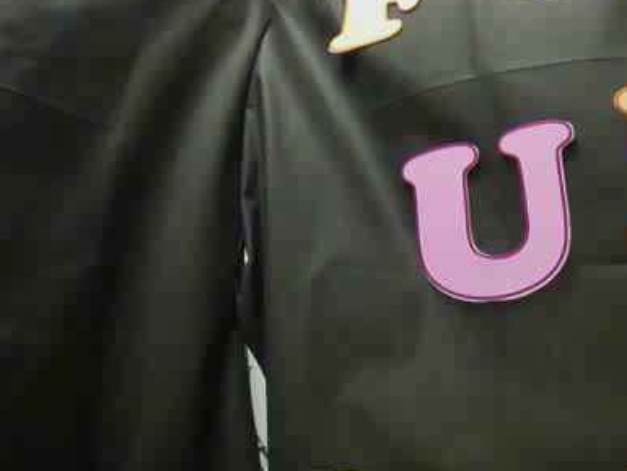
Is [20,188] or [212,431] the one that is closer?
[20,188]

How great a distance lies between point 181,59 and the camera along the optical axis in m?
0.984

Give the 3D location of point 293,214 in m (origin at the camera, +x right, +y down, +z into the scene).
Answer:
(-0.036, -0.045, 0.954)

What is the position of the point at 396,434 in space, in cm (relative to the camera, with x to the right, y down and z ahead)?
(12.9, 36.2, 77.5)

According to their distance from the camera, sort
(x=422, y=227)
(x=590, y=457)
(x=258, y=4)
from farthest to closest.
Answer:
1. (x=258, y=4)
2. (x=422, y=227)
3. (x=590, y=457)

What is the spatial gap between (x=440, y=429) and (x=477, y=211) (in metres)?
0.416

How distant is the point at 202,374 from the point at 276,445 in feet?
0.613

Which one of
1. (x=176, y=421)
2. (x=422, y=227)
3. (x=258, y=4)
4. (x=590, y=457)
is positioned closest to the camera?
(x=590, y=457)

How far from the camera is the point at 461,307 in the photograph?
0.810 m

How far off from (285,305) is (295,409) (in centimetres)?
20.2

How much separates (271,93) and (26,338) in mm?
707

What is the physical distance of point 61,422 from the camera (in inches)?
25.14

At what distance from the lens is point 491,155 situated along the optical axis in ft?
2.779

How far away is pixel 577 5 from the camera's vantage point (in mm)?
835

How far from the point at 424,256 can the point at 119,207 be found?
51.4cm

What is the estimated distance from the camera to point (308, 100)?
1074mm

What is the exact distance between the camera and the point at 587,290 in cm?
69.4

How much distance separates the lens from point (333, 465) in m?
0.781

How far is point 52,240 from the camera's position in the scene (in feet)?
2.343

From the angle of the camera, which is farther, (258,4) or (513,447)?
(258,4)

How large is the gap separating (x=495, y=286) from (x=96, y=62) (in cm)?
81.6

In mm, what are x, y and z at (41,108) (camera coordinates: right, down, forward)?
(-438, -257, 743)

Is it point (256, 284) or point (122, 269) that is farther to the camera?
point (256, 284)
